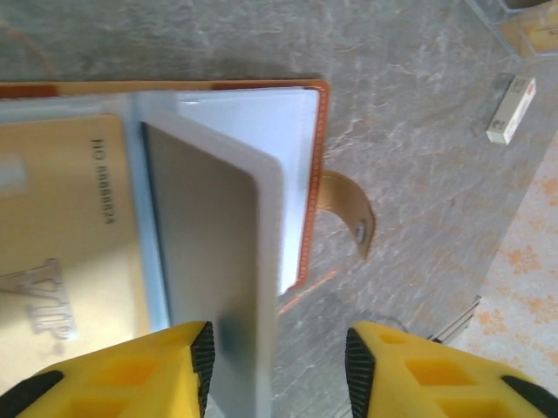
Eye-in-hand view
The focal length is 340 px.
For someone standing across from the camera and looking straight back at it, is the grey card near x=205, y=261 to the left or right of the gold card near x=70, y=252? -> left
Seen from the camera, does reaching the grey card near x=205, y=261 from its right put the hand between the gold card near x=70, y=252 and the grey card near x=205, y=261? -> no
